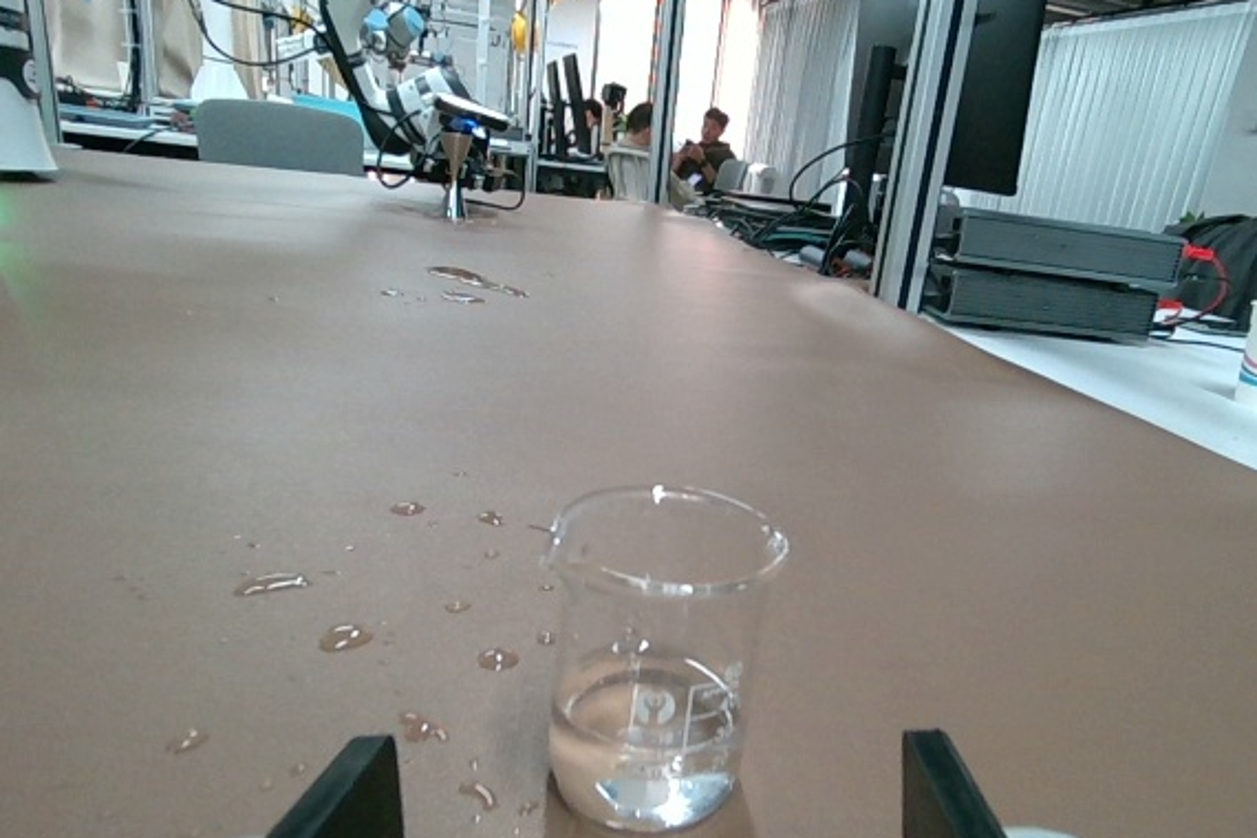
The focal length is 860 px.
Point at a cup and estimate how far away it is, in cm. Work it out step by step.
Location: (634, 691)
Endpoints: (606, 825), (680, 489)
Apparent size = sqrt((680 - 606)^2 + (825 - 489)^2) = 344 px
Physical size ≈ 7.6 cm
Depth = focal length * physical size / apparent size = 860 * 7.6 / 344 = 19.0 cm
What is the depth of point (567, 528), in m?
0.19
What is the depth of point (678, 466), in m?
0.40
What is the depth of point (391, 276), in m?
0.74
